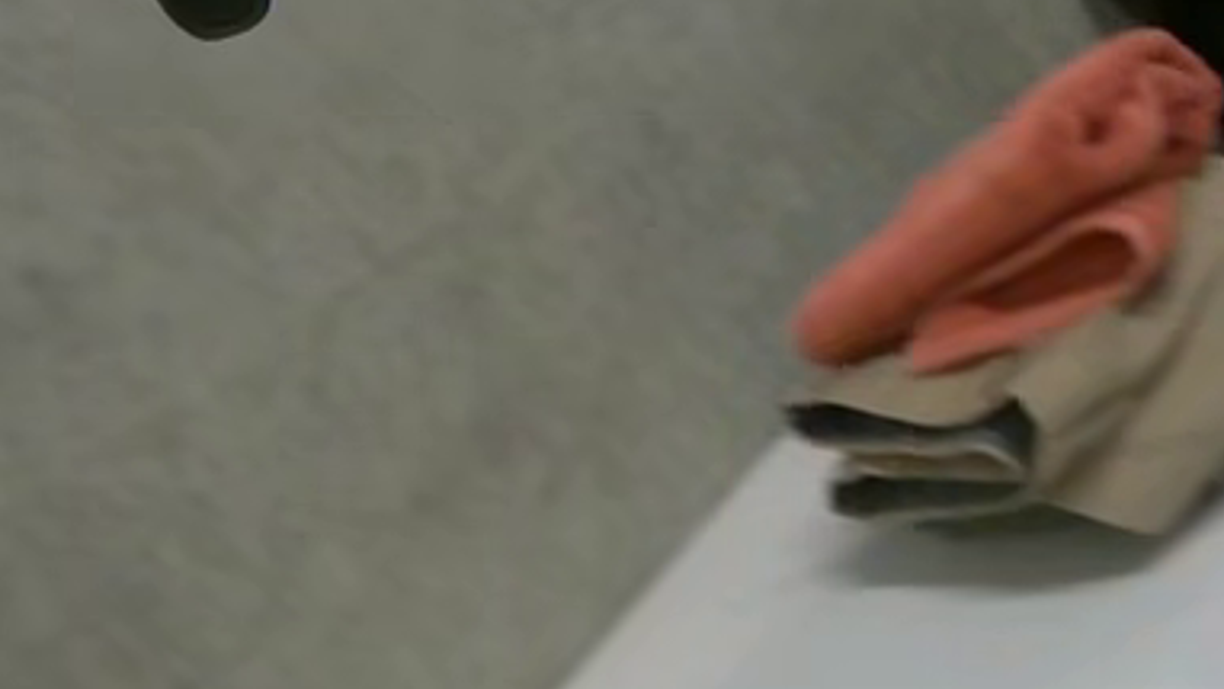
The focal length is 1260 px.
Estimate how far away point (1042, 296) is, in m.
0.599
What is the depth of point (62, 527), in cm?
66.8
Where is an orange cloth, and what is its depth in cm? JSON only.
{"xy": [962, 267], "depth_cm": 62.0}
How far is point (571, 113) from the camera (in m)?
1.014
